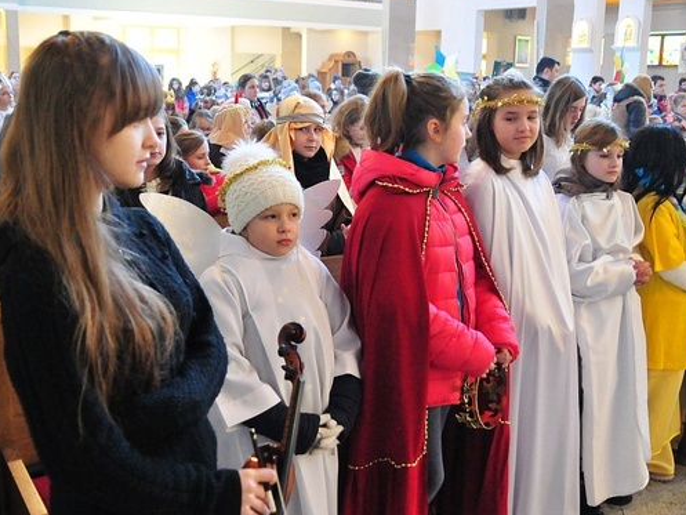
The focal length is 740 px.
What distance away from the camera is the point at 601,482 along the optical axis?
2.90 metres

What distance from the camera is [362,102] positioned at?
4124mm

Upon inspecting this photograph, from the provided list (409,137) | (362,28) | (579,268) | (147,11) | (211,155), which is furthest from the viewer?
(362,28)

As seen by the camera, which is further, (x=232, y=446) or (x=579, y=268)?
(x=579, y=268)

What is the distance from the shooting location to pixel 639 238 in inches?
116

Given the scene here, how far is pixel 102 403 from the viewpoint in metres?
1.08

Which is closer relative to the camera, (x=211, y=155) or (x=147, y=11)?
(x=211, y=155)

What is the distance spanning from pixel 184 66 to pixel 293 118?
847 inches

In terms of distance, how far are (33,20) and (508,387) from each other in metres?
21.7

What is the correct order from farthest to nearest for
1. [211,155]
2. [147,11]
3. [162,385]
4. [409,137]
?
[147,11] > [211,155] > [409,137] > [162,385]

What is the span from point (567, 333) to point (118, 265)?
1826 millimetres

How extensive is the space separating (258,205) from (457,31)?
24060 millimetres

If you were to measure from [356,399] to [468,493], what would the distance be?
26.1 inches

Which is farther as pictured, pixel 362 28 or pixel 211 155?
pixel 362 28

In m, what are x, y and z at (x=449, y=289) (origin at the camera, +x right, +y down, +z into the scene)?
(0.32, 0.10, 2.27)

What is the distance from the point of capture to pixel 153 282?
1.25 m

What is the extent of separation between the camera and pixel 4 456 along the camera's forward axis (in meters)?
1.97

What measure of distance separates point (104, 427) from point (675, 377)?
2.78 meters

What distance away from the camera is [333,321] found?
217cm

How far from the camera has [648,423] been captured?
119 inches

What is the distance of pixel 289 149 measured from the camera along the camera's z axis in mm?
3488

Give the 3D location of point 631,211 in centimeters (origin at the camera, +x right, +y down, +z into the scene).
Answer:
(113, -18, 294)

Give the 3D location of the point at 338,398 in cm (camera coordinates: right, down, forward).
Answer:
(-1, 39, 207)
